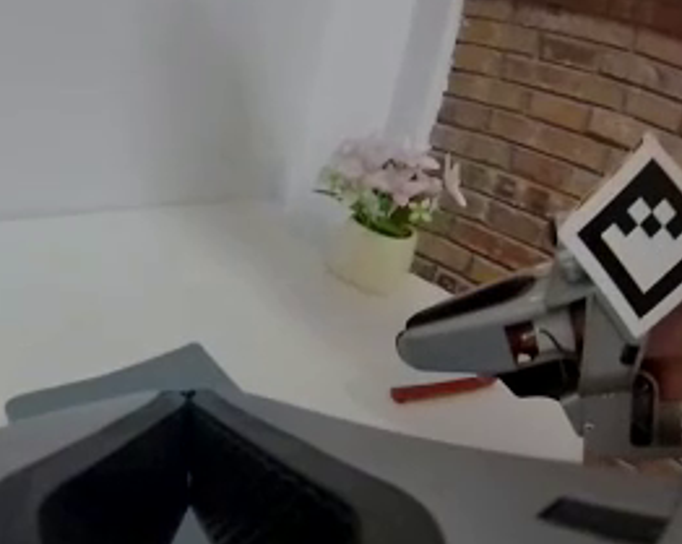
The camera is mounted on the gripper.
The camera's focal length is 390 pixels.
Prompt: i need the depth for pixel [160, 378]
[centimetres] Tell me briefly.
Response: The distance from the camera to pixel [160, 378] is 26.3 cm.

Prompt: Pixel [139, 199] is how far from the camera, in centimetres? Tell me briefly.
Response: Pixel [139, 199] is at a depth of 51.8 cm.

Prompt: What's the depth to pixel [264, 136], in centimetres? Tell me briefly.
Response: The camera is separated from pixel [264, 136] by 69.3 cm.

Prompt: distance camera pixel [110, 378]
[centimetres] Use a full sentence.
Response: From the viewpoint of this photo, pixel [110, 378] is 24.2 cm away.

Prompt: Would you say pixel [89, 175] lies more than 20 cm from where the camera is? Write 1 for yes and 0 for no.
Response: 1

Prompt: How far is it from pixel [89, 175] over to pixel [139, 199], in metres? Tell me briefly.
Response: Straight-line distance, pixel [89, 175] to pixel [139, 199]: 0.096 m.

